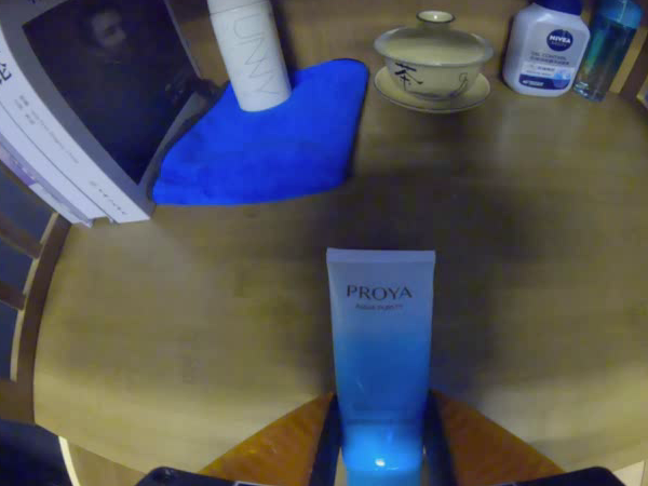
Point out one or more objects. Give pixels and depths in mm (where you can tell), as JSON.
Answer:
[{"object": "saucer", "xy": [434, 63], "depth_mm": 186}, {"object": "blue cloth", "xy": [268, 143], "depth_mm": 220}, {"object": "blue tube", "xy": [381, 341], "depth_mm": 108}, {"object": "slim blue bottle", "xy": [607, 43], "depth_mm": 166}, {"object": "book", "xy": [72, 77]}, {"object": "wooden countertop", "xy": [577, 297], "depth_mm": 144}]

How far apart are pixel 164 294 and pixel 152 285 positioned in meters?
0.013

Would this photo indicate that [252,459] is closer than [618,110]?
Yes

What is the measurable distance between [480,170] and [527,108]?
0.336 ft

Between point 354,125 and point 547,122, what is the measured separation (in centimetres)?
15.2

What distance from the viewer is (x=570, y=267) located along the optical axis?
153mm

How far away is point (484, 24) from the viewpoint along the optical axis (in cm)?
20.2

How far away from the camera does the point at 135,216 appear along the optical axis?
22.8 cm

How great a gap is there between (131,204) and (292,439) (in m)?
0.202

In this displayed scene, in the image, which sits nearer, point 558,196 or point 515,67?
point 558,196

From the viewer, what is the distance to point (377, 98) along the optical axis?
0.843 feet

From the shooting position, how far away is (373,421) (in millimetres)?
107

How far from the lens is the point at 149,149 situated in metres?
0.228

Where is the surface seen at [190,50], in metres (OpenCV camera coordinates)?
(-0.130, -0.196, 0.246)

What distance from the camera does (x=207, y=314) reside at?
0.180 metres

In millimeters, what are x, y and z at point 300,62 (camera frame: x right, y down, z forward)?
(-28, -179, 263)

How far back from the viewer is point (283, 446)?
9.3 centimetres

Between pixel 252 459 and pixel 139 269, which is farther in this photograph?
pixel 139 269
